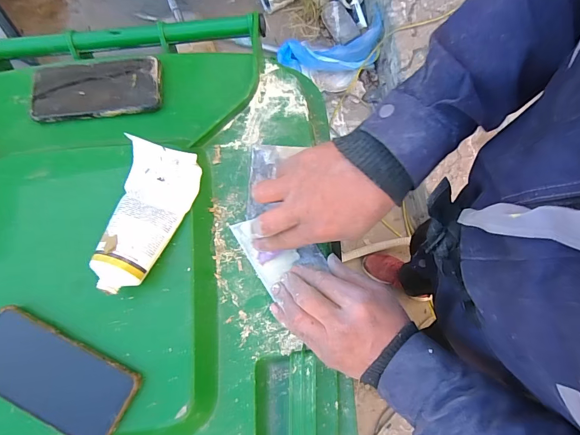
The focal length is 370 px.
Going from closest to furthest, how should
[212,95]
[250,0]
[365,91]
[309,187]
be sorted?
[309,187]
[212,95]
[365,91]
[250,0]

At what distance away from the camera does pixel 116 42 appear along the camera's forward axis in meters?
0.560

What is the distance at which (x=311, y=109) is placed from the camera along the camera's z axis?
0.517 m

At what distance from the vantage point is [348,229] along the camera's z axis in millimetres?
350

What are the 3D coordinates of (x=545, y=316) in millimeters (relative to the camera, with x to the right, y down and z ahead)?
(160, 62, 216)

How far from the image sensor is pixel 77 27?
5.976 feet

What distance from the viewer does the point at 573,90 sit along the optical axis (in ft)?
0.698

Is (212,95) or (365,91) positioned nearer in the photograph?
(212,95)

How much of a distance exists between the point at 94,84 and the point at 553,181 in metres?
0.511

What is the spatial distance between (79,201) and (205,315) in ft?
0.648

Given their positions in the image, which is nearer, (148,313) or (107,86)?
(148,313)

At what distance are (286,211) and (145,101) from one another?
256 mm

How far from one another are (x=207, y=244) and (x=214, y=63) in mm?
241

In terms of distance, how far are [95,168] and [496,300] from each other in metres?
0.441

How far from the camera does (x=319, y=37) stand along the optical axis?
1.714m

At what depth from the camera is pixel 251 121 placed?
1.557ft

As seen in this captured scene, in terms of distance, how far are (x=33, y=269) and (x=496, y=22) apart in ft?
1.635

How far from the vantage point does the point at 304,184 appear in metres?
0.350

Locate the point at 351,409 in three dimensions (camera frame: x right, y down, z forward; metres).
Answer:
(0.072, 0.223, 0.408)

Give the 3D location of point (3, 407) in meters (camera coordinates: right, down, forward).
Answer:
(-0.279, 0.188, 0.366)

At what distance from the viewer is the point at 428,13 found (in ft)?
4.693

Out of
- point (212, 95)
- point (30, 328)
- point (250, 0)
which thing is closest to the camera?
point (30, 328)

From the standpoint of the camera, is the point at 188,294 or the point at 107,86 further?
the point at 107,86
